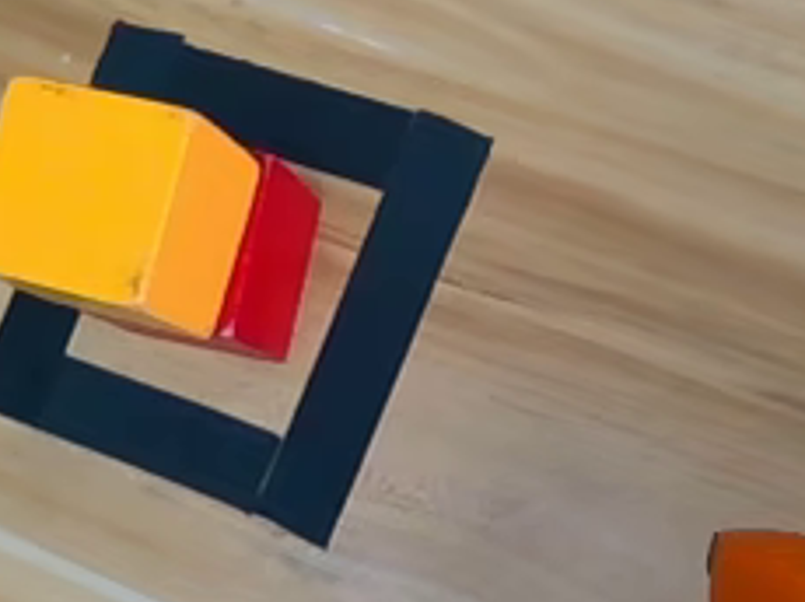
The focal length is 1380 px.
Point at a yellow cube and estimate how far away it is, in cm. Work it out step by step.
Position in the image: (110, 197)
Edge pixels: (83, 302), (142, 100)
Apparent size = √((142 − 83)² + (302 − 100)²) = 210 px
Real size ≈ 3.9 cm
Distance = focal length × real size / apparent size = 1380 × 3.9 / 210 = 25.6 cm
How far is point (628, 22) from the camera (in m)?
0.307
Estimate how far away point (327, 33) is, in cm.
32.8
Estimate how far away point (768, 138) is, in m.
0.297
